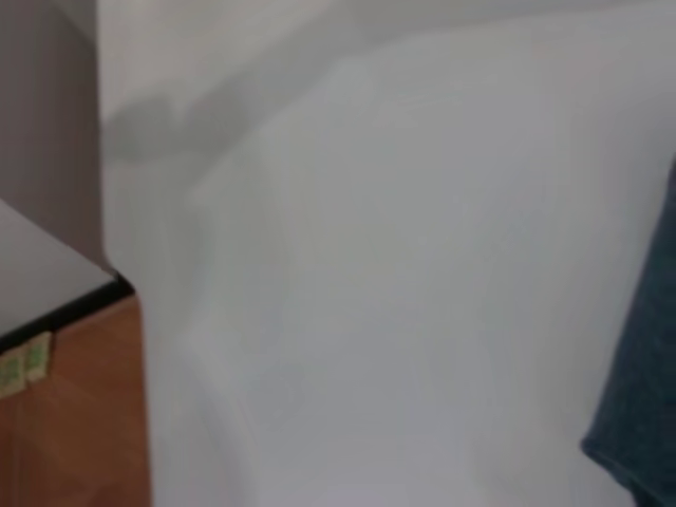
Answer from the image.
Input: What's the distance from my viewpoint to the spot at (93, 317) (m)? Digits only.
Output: 1.434
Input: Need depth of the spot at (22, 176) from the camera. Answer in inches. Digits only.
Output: 48.1
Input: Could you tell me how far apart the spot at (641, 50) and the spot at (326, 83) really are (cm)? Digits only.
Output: 17.8
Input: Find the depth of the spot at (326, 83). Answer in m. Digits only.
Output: 0.401
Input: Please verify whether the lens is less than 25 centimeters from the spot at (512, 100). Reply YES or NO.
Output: NO
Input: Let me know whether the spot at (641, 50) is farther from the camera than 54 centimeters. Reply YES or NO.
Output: NO
